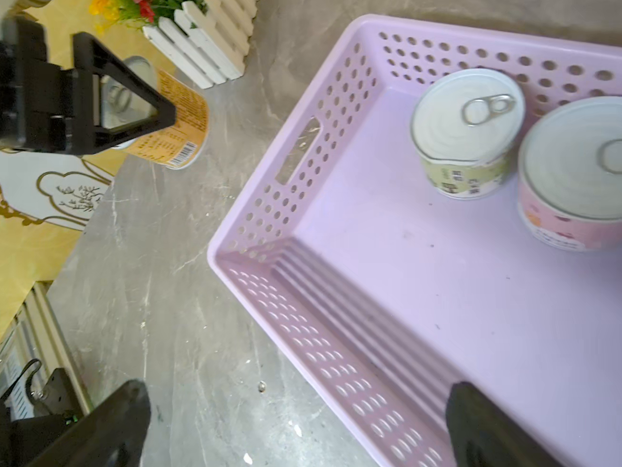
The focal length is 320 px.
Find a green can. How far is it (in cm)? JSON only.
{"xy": [466, 126], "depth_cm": 23.7}
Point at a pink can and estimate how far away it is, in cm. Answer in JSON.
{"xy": [606, 176], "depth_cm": 18.5}
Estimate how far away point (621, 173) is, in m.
0.183
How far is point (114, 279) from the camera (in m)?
0.493
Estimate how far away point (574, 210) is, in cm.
18.8
